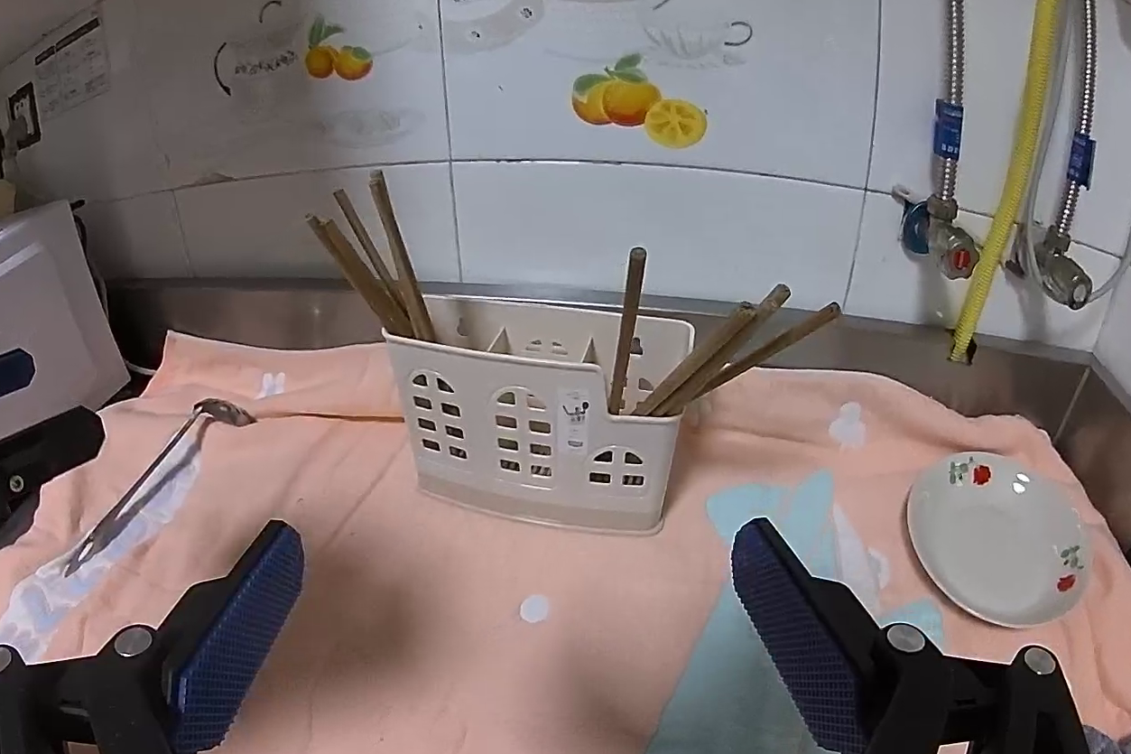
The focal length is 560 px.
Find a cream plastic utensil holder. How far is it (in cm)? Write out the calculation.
Location: (513, 432)
Edges: (402, 397), (678, 429)
Span in pixels = sqrt((678 - 402)^2 + (429 - 397)^2) = 278 px
Real span: about 18.5 cm
Distance from the camera = focal length * real span / span in pixels = 560 * 18.5 / 278 = 37.3 cm
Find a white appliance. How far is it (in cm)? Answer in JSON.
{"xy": [76, 363], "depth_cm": 48.3}
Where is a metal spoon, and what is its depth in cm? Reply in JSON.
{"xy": [211, 407], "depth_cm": 47.4}
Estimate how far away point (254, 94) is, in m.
0.422
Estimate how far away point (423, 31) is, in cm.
36.7
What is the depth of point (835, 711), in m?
0.066
